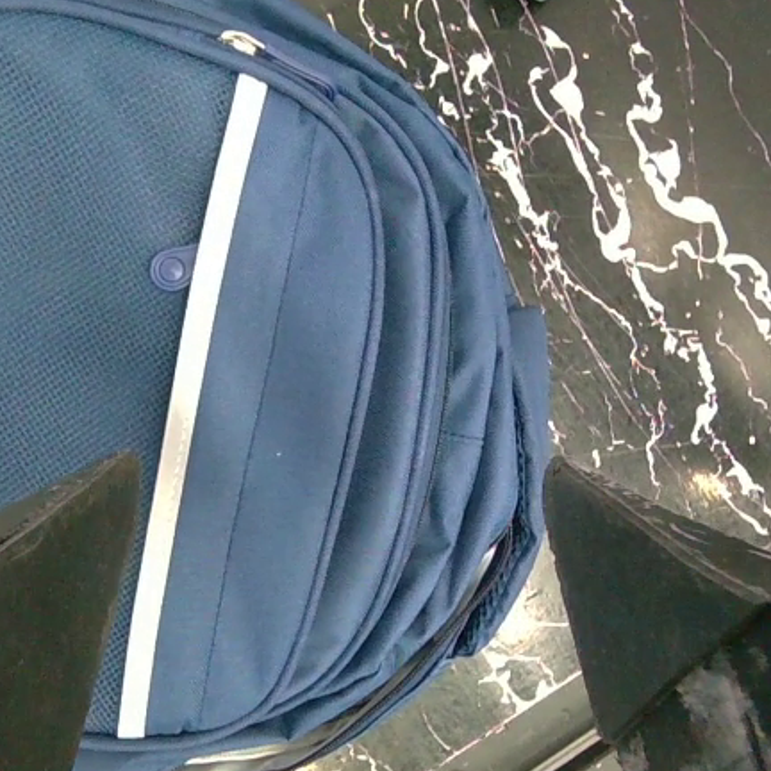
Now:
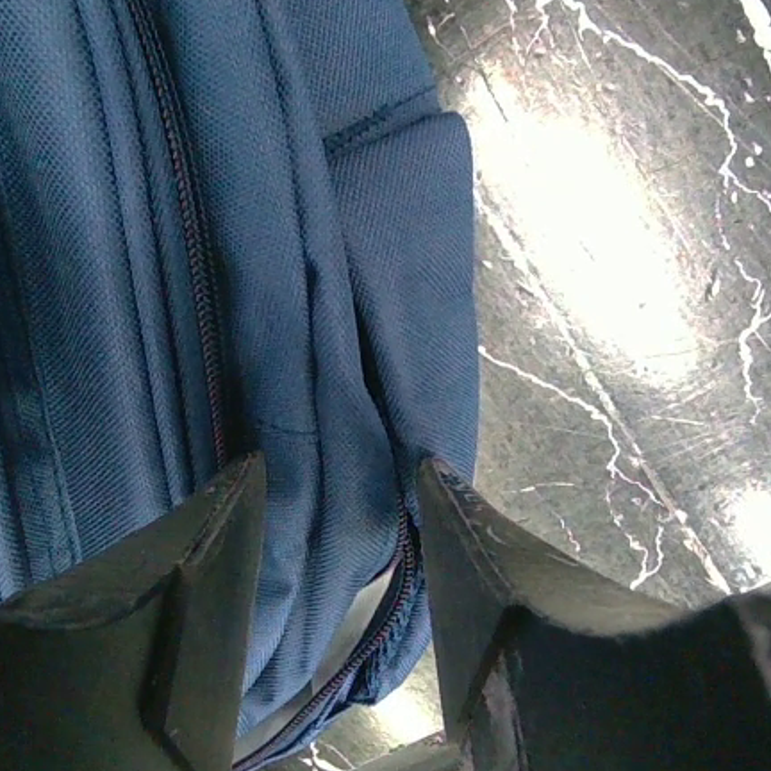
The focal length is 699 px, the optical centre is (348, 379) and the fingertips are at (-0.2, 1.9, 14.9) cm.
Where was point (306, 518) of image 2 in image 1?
[466, 494]
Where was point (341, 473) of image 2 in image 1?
[492, 462]
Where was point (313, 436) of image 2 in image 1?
[481, 439]
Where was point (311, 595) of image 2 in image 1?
[459, 552]
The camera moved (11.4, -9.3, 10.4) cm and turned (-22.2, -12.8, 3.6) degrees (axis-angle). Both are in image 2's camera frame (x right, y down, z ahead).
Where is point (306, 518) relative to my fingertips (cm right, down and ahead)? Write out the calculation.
Same point in image 1: (466, 494)
Lens distortion: small
Corrected for the turn = (466, 494) rotated by (22.2, 12.8, -3.6) degrees = (640, 203)
Parallax in x = 640 - 306 = 334 px
Pixels from centre = 640 - 348 = 292 px
Depth = (focal length * move right - pixels from centre * move ahead) / parallax = (699 * 11.4 - 292 * 10.4) / 334 = (7968.6 - 3036.8) / 334 = 4931.8 / 334 = 14.8 cm
Right of the camera = (x - centre x) * depth / focal length = (306 - 348) * 14.8 / 699 = -0.9 cm
Down from the camera = (y - centre y) * depth / focal length = (518 - 379) * 14.8 / 699 = 2.9 cm
Offset = (right, down, depth) - fingertips = (-0.9, 2.9, 14.8) - (-0.2, 1.9, 14.9) = (-0.7, 1.0, -0.1) cm
Between the fingers? yes
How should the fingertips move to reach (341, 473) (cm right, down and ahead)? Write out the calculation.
Same point in image 1: (492, 462)
Lens distortion: small
Corrected for the turn = (492, 462) rotated by (22.2, 12.8, -3.6) degrees = (672, 165)
Parallax in x = 672 - 341 = 331 px
Pixels from centre = 672 - 348 = 324 px
Depth = (focal length * move right - pixels from centre * move ahead) / parallax = (699 * 11.4 - 324 * 10.4) / 331 = (7968.6 - 3369.6) / 331 = 4599 / 331 = 13.9 cm
Right of the camera = (x - centre x) * depth / focal length = (341 - 348) * 13.9 / 699 = -0.1 cm
Down from the camera = (y - centre y) * depth / focal length = (473 - 379) * 13.9 / 699 = 1.9 cm
Offset = (right, down, depth) - fingertips = (-0.1, 1.9, 13.9) - (-0.2, 1.9, 14.9) = (0.1, 0.0, -1.0) cm
Between the fingers? yes
